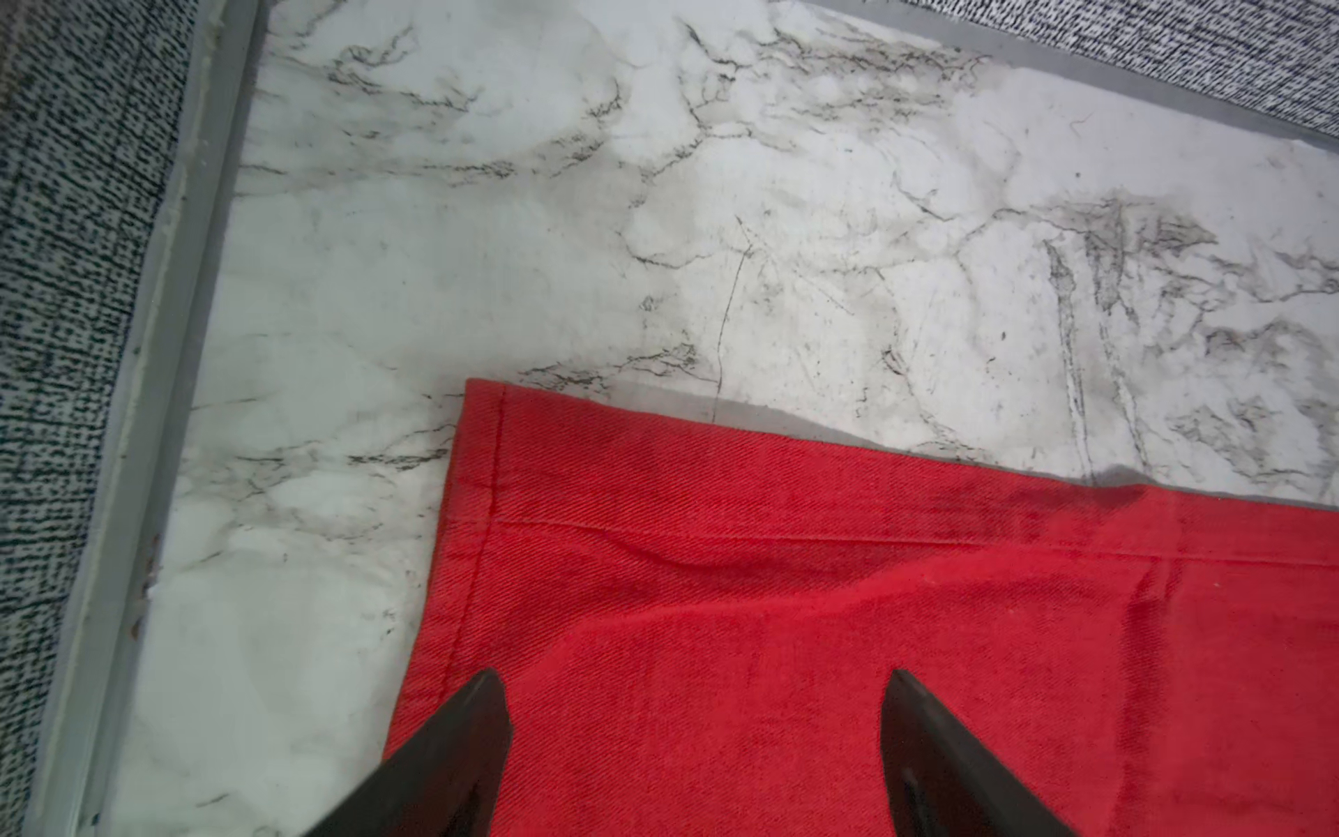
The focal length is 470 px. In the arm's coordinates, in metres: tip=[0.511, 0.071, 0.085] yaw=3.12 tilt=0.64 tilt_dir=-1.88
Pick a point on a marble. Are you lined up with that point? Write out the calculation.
Marble: at (741, 213)
Spot straight below the gripper: (642, 608)
Offset right in the picture ≈ 0.041 m
Offset up in the picture ≈ 0.147 m
Picture right, in the arm's axes = (cos(yaw), sin(yaw)) = (cos(3.12), sin(3.12)) = (-1.000, 0.022)
Picture up, in the arm's axes = (-sin(yaw), cos(yaw)) = (-0.022, -1.000)
Move = offset right * picture right + offset up * picture up = 0.041 * (-1.000, 0.022) + 0.147 * (-0.022, -1.000) = (-0.044, -0.146) m
Target = tip + move = (0.511, 0.071) + (-0.044, -0.146) = (0.467, -0.075) m
Distance to move = sqrt((-0.044)^2 + (-0.146)^2) = 0.152 m
Lined up (within 0.02 m)? 0.152 >= 0.02, so no
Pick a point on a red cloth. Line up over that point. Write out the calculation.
Red cloth: at (694, 585)
Spot straight below the gripper: (642, 608)
Offset right in the picture ≈ 0.019 m
Offset up in the picture ≈ 0.006 m
Picture right, in the arm's axes = (cos(yaw), sin(yaw)) = (cos(3.12), sin(3.12)) = (-1.000, 0.022)
Picture up, in the arm's axes = (-sin(yaw), cos(yaw)) = (-0.022, -1.000)
Move = offset right * picture right + offset up * picture up = 0.019 * (-1.000, 0.022) + 0.006 * (-0.022, -1.000) = (-0.019, -0.006) m
Target = tip + move = (0.511, 0.071) + (-0.019, -0.006) = (0.492, 0.065) m
Distance to move = sqrt((-0.019)^2 + (-0.006)^2) = 0.01992 m
Lined up to begin with (within 0.02 m)? 0.01992 < 0.02, so yes
